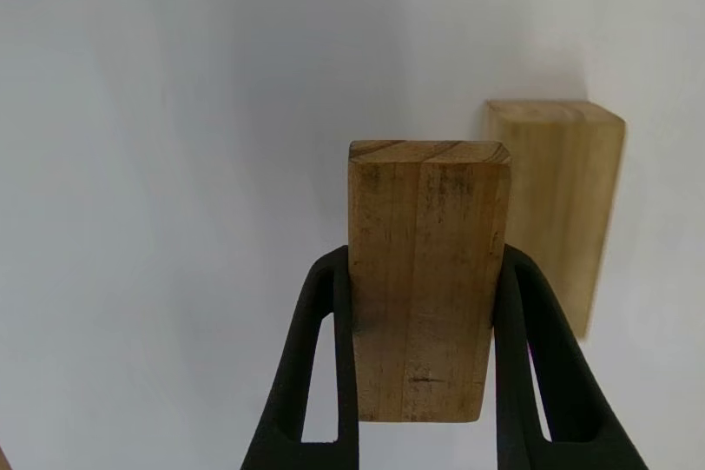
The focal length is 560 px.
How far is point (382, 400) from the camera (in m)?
0.133
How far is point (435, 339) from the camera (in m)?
0.124
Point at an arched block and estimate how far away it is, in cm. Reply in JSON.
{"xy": [560, 201], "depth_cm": 15.3}
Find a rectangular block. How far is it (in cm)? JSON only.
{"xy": [426, 277], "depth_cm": 11.8}
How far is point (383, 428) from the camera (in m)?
0.239
